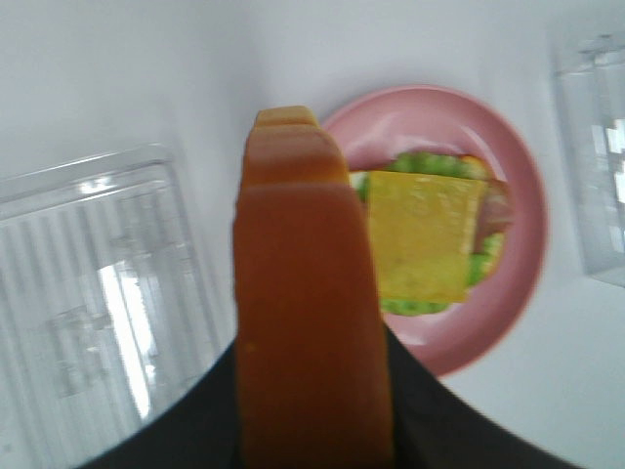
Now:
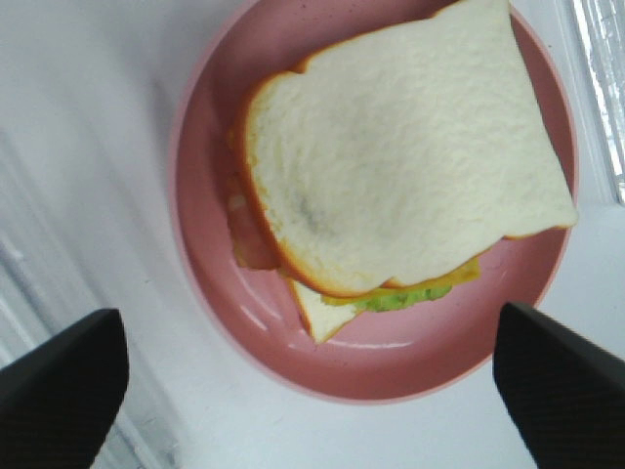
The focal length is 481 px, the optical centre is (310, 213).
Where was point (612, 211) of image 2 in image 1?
[587, 279]
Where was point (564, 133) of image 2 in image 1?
[543, 209]
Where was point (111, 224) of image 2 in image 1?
[229, 228]
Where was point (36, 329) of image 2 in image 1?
[171, 290]
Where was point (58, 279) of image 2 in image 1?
[190, 259]
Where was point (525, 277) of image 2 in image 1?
[511, 312]
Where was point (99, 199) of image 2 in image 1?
[224, 211]
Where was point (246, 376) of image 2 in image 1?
hidden
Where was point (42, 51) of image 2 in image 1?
[210, 117]
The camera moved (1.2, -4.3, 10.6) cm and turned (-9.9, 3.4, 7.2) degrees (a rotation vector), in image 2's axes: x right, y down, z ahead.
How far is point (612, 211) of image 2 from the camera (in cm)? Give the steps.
Match in image 1: (587, 279)
Lens distortion: small
With the camera's turn undone = (587, 279) rotated by (9.9, -3.4, -7.2) degrees = (550, 163)
Shift in x = 550 - 612 = -62 px
Pixels from centre = 550 - 310 = 240 px
Depth = (focal length * move right - pixels from centre * move ahead) / shift = (481 * 1.2 - 240 * 10.6) / (-62) = (577.2 - 2544) / (-62) = -1966.8 / (-62) = 31.7 cm
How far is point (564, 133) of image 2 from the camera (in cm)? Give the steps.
Match in image 1: (543, 209)
Lens distortion: small
With the camera's turn undone = (543, 209) rotated by (9.9, -3.4, -7.2) degrees = (506, 99)
Shift in x = 506 - 564 = -58 px
Pixels from centre = 506 - 310 = 196 px
Depth = (focal length * move right - pixels from centre * move ahead) / shift = (481 * 1.2 - 196 * 10.6) / (-58) = (577.2 - 2077.6) / (-58) = -1500.4 / (-58) = 25.9 cm
